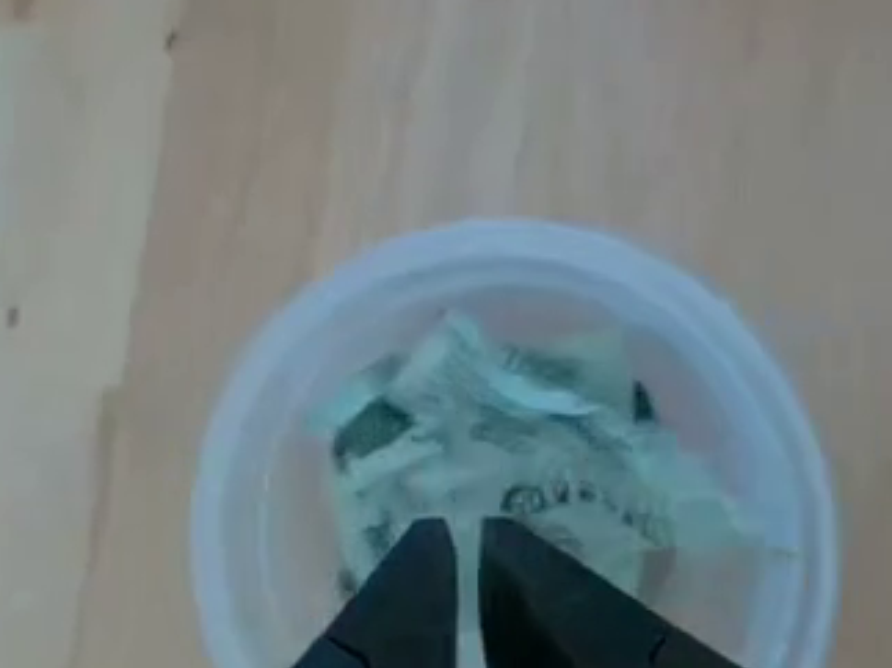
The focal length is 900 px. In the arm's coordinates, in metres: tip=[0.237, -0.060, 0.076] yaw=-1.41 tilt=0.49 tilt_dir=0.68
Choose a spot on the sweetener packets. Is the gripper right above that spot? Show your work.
Sweetener packets: at (512, 459)
Spot straight below the gripper: (528, 506)
Offset right in the image ≈ 0.000 m
Offset up in the image ≈ 0.010 m
Image right, in the arm's axes = (cos(yaw), sin(yaw)) = (cos(-1.41), sin(-1.41)) = (0.160, -0.987)
Image up, in the arm's axes = (-sin(yaw), cos(yaw)) = (0.987, 0.160)
Move = offset right · image right + offset up · image up = 0.000 · (0.160, -0.987) + 0.010 · (0.987, 0.160) = (0.010, 0.002) m
New position = tip + move = (0.237, -0.060) + (0.010, 0.002) = (0.247, -0.058) m
Distance to move = √(0.010² + 0.002²) = 0.010 m
Lined up (within 0.02 m)? 0.010 < 0.02, so yes
